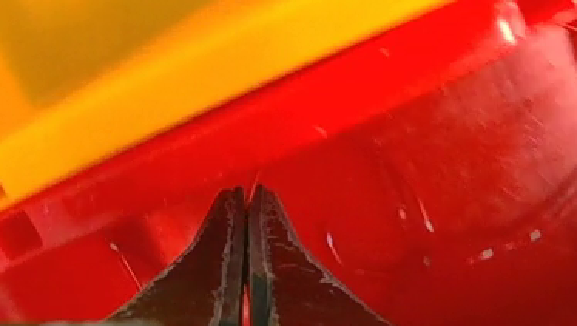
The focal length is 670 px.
- true distance the point at (x=388, y=116) to the point at (x=8, y=238): 102 millimetres
- true distance the point at (x=423, y=139) to the point at (x=529, y=127): 28 millimetres
- true distance the point at (x=210, y=271) to the point at (x=469, y=61): 48 millimetres
- the point at (x=423, y=139)/the point at (x=8, y=238) closer to camera: the point at (x=8, y=238)
- depth of the point at (x=529, y=127): 176 millimetres
- farther item, the point at (x=469, y=61) vs the point at (x=367, y=263): the point at (x=367, y=263)
- which nearer the point at (x=210, y=271) vs the point at (x=388, y=116): the point at (x=210, y=271)
